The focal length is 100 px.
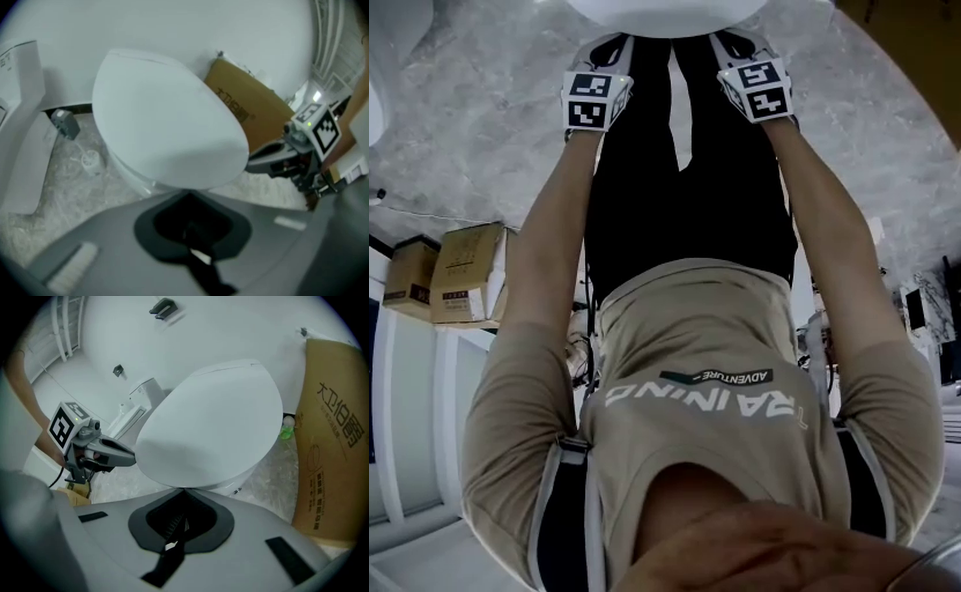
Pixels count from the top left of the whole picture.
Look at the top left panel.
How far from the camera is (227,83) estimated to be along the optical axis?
592mm

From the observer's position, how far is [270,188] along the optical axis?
3.051 feet

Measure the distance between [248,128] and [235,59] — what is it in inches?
29.84

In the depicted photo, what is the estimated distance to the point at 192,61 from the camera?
0.610m

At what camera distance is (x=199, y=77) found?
755 mm

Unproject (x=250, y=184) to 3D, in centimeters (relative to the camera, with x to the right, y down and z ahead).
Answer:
(65.3, 37.0, 83.0)

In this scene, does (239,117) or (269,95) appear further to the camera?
(239,117)

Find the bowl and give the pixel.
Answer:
(130, 172)

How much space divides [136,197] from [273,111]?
0.872 metres

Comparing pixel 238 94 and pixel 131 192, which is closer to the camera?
pixel 131 192

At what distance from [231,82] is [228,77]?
5.1 centimetres

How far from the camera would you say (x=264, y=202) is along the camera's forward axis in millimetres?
771

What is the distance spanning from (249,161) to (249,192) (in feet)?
2.875

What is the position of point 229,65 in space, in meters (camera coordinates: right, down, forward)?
(0.330, -0.609, 0.536)

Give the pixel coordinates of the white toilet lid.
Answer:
[168,128]

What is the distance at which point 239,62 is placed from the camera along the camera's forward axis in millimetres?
702

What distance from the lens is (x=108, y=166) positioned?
489mm

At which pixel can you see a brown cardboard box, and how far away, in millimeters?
(252, 112), 493 millimeters

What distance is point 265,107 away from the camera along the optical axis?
423 mm

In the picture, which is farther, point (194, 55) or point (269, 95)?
point (194, 55)
